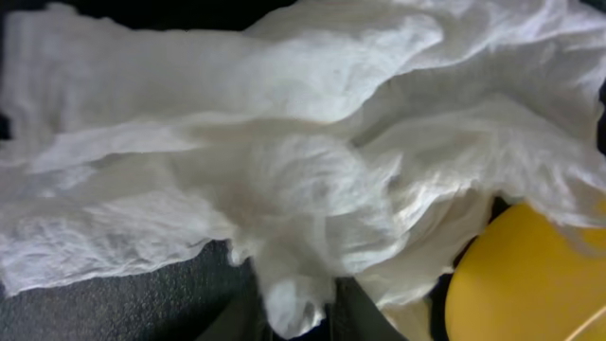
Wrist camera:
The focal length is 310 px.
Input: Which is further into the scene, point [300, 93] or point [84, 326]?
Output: point [84, 326]
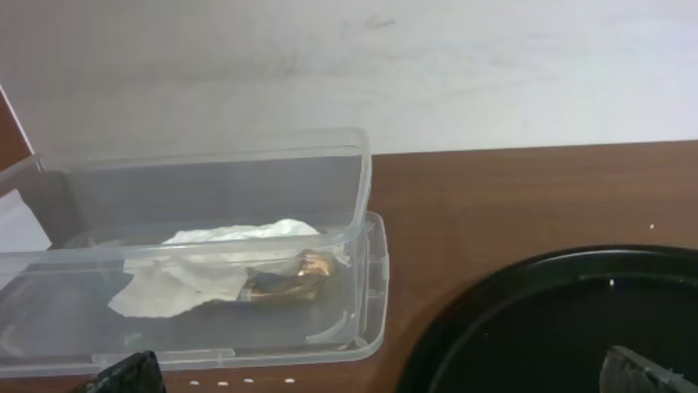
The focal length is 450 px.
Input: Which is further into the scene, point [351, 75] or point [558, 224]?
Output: point [351, 75]
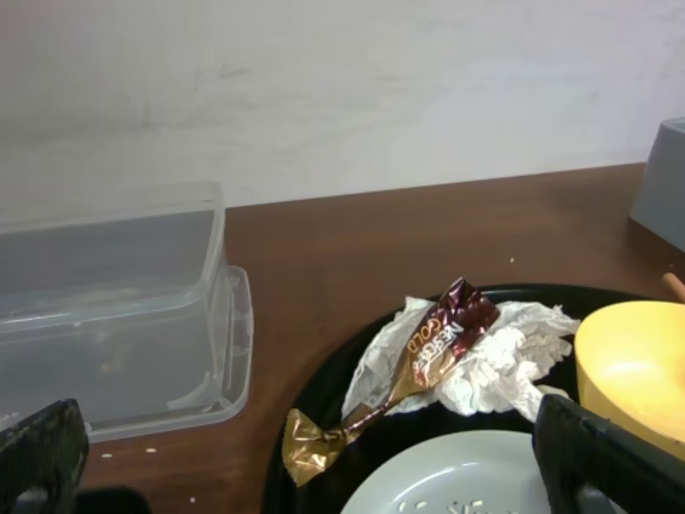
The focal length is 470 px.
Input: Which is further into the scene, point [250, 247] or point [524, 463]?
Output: point [250, 247]
